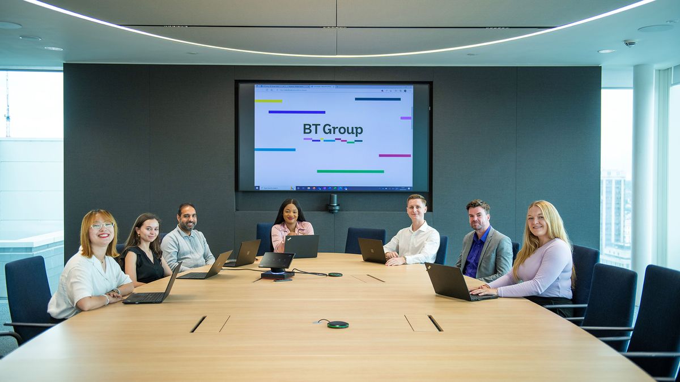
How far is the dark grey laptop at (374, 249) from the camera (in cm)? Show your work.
Endpoints: (358, 239), (385, 262)
Actual size ≈ 33.1 cm
Size in pixels = √((385 − 358)² + (262 − 239)²) = 35 px
Focal length ≈ 530 px
Distance = focal length × actual size ÷ size in pixels = 530 × 33.1 ÷ 35 = 501.2 cm
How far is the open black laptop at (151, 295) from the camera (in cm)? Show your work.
Endpoints: (122, 302), (179, 267)
Actual size ≈ 39.9 cm
Size in pixels = √((179 − 122)² + (302 − 267)²) = 67 px
Distance = focal length × actual size ÷ size in pixels = 530 × 39.9 ÷ 67 = 315.6 cm
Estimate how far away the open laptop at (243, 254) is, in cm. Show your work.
Endpoints: (224, 266), (260, 240)
Actual size ≈ 39.0 cm
Size in pixels = √((260 − 224)² + (266 − 240)²) = 44 px
Distance = focal length × actual size ÷ size in pixels = 530 × 39.0 ÷ 44 = 469.8 cm
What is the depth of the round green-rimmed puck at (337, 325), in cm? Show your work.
Endpoints: (326, 324), (349, 324)
Actual size ≈ 10.9 cm
Size in pixels = 349 − 326 = 23 px
Distance = focal length × actual size ÷ size in pixels = 530 × 10.9 ÷ 23 = 251.2 cm
